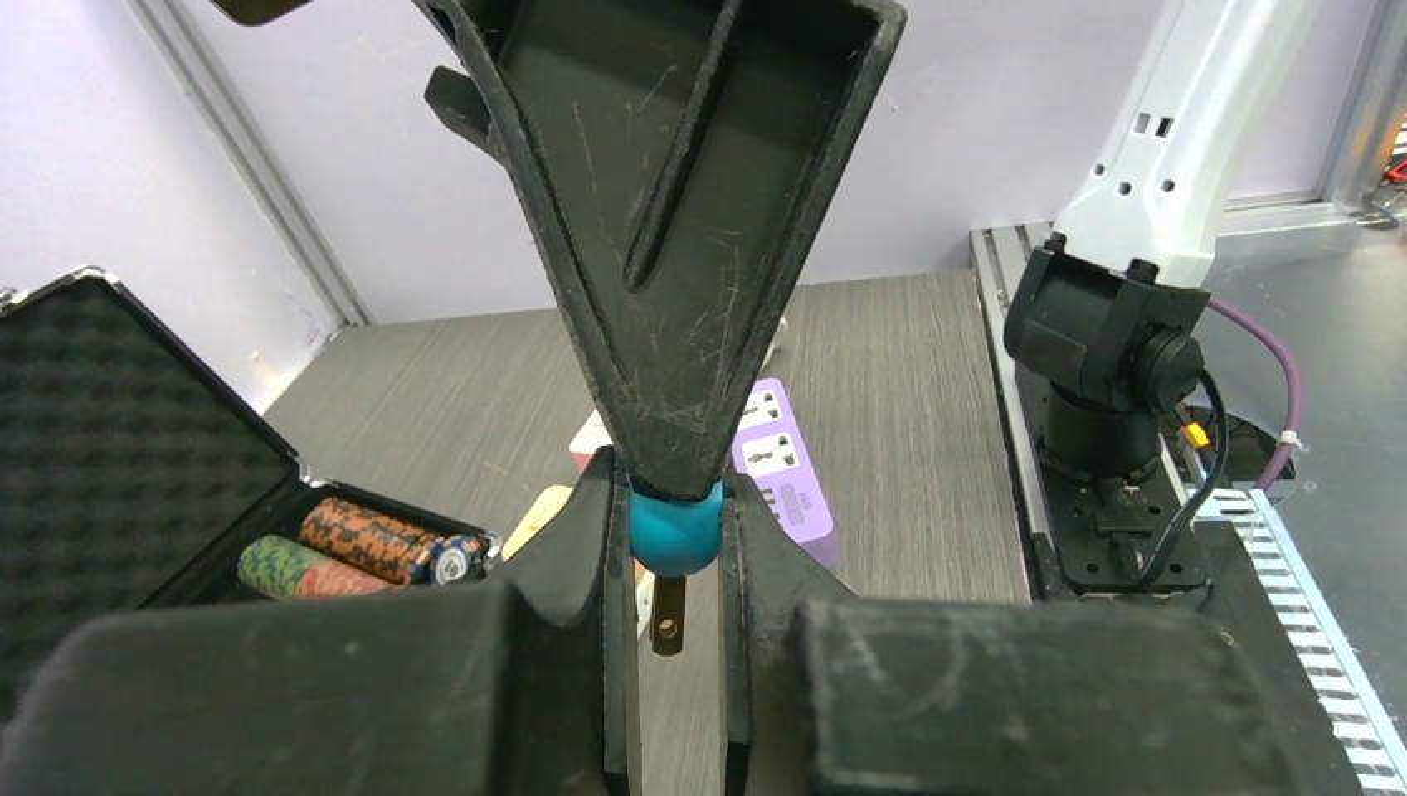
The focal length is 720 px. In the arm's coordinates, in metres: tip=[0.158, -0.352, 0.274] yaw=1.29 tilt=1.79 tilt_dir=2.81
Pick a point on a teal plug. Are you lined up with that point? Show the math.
Teal plug: pixel (676, 529)
Spot straight below the gripper: (688, 488)
Offset right in the picture ≈ 0.002 m
Offset up in the picture ≈ -0.025 m
Picture right, in the arm's axes = (cos(yaw), sin(yaw)) = (cos(1.29), sin(1.29)) = (0.277, 0.961)
Picture up, in the arm's axes = (-sin(yaw), cos(yaw)) = (-0.961, 0.277)
Move = offset right × picture right + offset up × picture up = 0.002 × (0.277, 0.961) + (-0.025) × (-0.961, 0.277) = (0.025, -0.005) m
New position = tip + move = (0.158, -0.352) + (0.025, -0.005) = (0.183, -0.357) m
Distance to move = √(0.025² + (-0.005)²) = 0.025 m
Lined up (within 0.02 m)? 0.025 ≥ 0.02, so no
